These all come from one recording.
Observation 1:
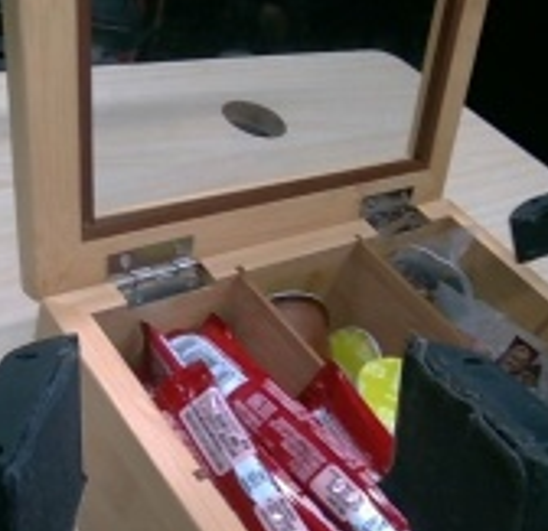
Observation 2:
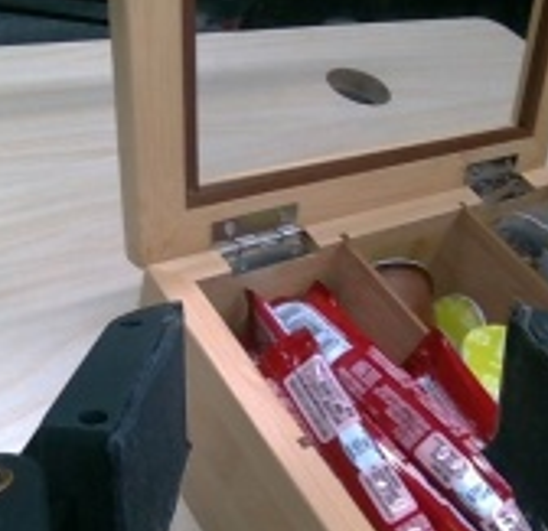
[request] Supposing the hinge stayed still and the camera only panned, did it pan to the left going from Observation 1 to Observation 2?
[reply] yes
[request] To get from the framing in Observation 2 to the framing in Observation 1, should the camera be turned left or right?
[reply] right
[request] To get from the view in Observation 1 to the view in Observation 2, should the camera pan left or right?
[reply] left
